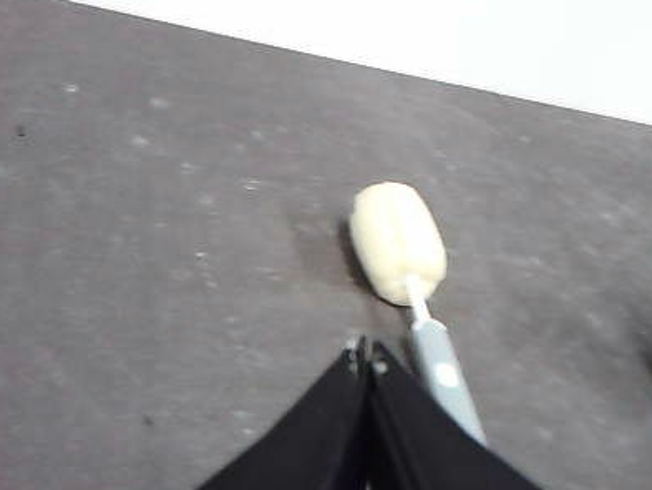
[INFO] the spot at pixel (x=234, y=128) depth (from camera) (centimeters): 60
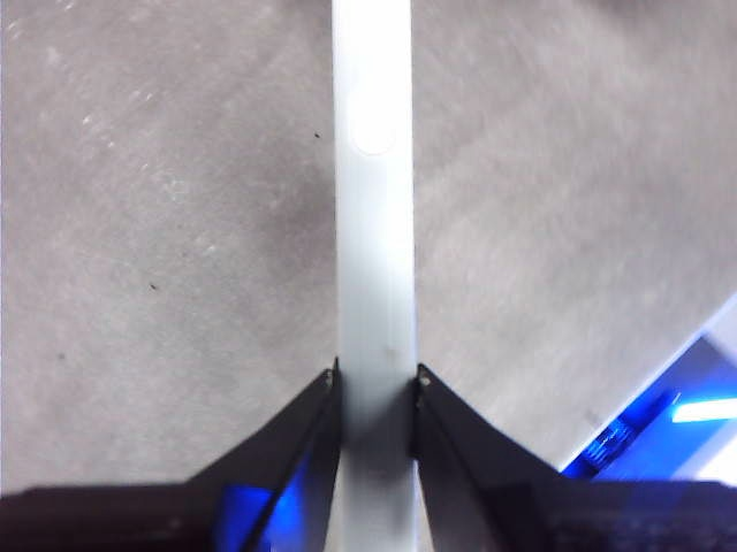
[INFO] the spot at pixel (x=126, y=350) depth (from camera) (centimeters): 33
